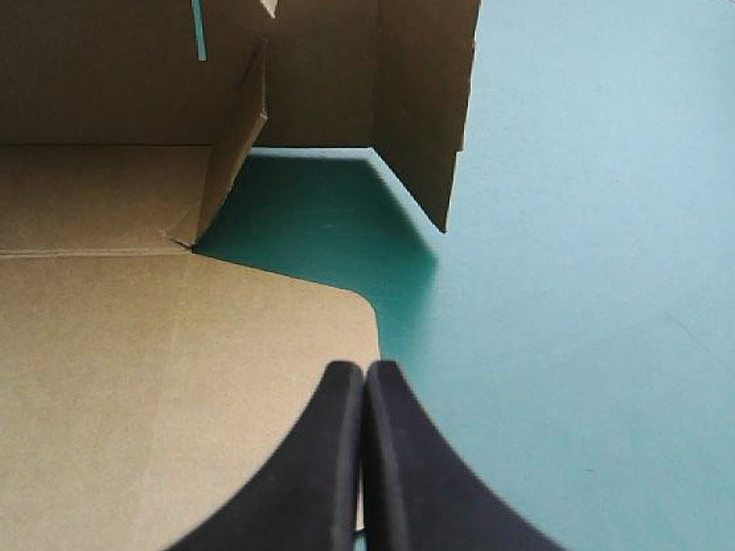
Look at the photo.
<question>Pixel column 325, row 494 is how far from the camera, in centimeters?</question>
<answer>7.7 cm.</answer>
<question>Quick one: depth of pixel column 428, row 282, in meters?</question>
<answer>0.326 m.</answer>
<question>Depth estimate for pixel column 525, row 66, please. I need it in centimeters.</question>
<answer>47.3 cm.</answer>
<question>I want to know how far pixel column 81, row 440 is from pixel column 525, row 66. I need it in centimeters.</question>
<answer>38.1 cm.</answer>
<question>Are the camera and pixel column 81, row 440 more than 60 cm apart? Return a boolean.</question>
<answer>False</answer>
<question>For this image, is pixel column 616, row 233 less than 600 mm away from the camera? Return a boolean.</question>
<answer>True</answer>
